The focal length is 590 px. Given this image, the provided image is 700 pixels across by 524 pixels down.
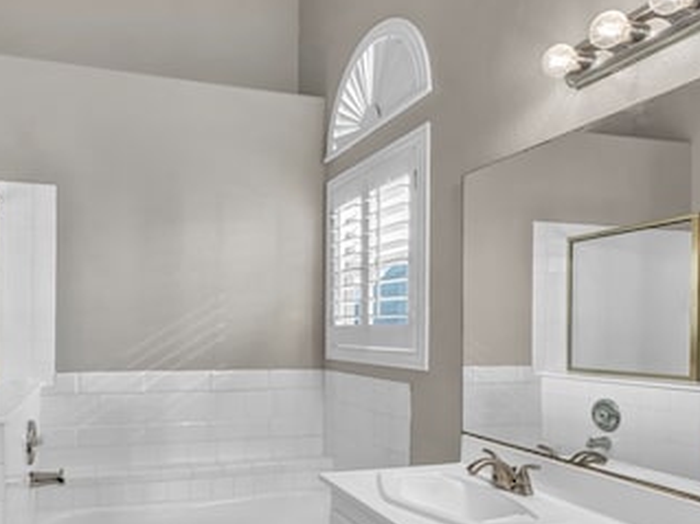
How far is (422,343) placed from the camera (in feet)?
7.70

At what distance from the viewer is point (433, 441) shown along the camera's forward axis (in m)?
2.25

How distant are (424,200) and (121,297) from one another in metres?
1.54

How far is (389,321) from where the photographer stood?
259 centimetres

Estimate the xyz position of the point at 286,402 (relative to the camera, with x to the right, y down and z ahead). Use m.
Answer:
(-0.35, 0.76, 3.12)

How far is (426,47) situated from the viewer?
2.48 metres

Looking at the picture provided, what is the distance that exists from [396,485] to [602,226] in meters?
0.85

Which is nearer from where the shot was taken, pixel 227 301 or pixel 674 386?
pixel 674 386

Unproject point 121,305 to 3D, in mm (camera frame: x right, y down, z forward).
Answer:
(-1149, 223, 2839)

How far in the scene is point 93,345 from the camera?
276 cm

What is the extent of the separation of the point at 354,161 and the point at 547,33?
4.03ft

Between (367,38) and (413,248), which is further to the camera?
(367,38)

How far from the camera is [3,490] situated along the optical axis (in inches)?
58.5

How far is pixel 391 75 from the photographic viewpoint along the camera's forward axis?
2731 millimetres

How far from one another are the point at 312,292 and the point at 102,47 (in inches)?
68.4

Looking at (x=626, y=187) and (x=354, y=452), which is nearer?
(x=626, y=187)

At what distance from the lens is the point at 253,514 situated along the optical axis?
108 inches

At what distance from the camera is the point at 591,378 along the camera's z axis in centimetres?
161

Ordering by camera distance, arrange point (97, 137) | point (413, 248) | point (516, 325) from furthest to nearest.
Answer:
point (97, 137) → point (413, 248) → point (516, 325)

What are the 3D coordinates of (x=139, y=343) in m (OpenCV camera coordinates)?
(-1.07, 0.41, 2.85)

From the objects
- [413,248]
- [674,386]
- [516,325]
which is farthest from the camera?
[413,248]

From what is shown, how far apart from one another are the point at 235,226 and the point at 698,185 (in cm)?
219

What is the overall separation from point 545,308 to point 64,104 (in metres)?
2.39
